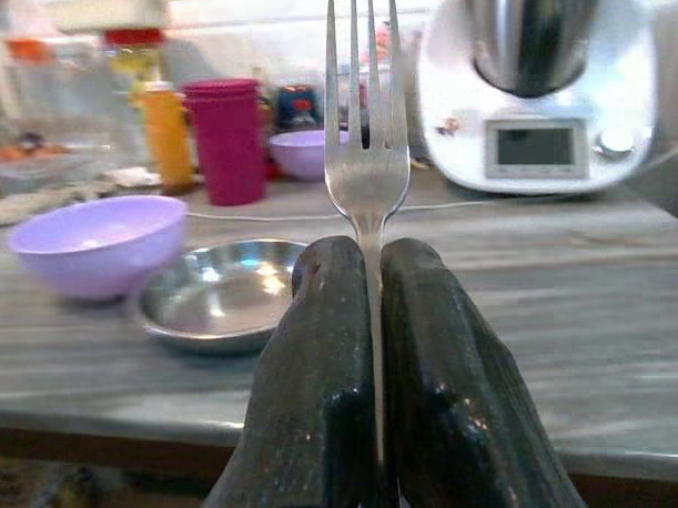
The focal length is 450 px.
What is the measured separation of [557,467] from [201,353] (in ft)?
0.91

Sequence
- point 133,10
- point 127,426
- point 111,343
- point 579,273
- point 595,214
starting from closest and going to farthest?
1. point 127,426
2. point 111,343
3. point 579,273
4. point 595,214
5. point 133,10

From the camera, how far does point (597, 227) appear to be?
0.47m

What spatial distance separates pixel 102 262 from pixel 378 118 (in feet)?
0.97

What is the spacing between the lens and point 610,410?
0.796 ft

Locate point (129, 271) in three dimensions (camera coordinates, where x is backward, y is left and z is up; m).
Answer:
(-0.362, 0.168, -0.013)

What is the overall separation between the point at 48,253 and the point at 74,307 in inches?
2.26

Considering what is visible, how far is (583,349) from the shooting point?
0.950ft

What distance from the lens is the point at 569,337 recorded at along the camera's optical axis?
303 millimetres

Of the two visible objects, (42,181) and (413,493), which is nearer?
(413,493)

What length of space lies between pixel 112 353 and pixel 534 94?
558 millimetres

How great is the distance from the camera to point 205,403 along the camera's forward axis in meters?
0.27

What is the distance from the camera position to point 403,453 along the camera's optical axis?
6.6 centimetres

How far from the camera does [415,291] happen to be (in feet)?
0.24

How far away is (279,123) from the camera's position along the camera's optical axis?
791 mm

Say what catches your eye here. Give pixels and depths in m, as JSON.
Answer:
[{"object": "fork", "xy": [367, 164], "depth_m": 0.124}]

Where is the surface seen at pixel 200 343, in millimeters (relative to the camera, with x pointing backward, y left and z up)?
(-288, 88, -57)

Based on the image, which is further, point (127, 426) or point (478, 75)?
point (478, 75)
